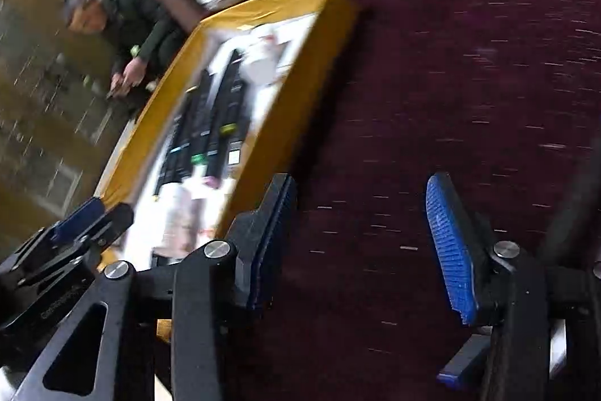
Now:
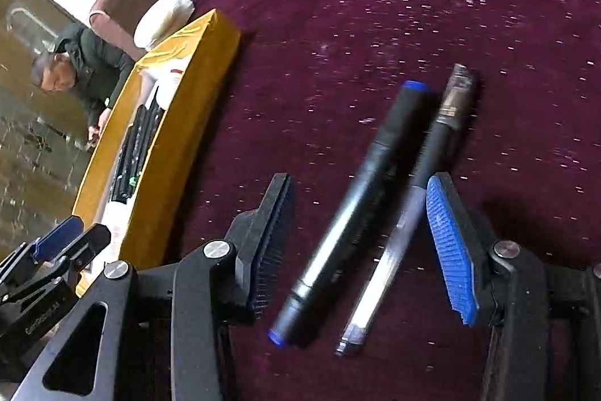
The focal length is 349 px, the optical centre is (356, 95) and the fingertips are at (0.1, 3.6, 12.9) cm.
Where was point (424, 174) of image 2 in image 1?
out of view
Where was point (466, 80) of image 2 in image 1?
out of view
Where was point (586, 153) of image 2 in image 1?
out of view
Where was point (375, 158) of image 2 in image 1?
[582, 189]
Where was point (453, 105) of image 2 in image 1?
out of view
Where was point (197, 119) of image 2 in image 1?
[308, 103]
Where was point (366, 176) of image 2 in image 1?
[572, 205]
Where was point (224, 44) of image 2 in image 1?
[339, 19]
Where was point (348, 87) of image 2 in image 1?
[526, 104]
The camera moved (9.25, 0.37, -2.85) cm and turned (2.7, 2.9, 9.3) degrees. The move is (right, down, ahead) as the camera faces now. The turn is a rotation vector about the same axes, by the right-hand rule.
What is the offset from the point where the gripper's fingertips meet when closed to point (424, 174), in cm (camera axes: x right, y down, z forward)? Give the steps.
Same point in image 1: out of view, so can't triangulate
Depth by eye: about 14.6 cm
Right of the camera = (x - centre x) * depth / focal length = (424 - 356) * 14.6 / 349 = 2.8 cm
Down from the camera = (y - centre y) * depth / focal length = (174 - 95) * 14.6 / 349 = 3.3 cm
Offset = (right, down, depth) - fingertips = (2.8, 3.3, 14.6) - (0.1, 3.6, 12.9) = (2.7, -0.3, 1.7) cm
Between the fingers? no
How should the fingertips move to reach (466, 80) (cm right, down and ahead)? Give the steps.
Same point in image 1: out of view, so can't triangulate
Depth by eye: about 16.0 cm
Right of the camera: about 5.2 cm
Down from the camera: about -0.7 cm
Offset = (right, down, depth) - fingertips = (5.2, -0.7, 16.0) - (0.1, 3.6, 12.9) = (5.1, -4.3, 3.1) cm
Between the fingers? no
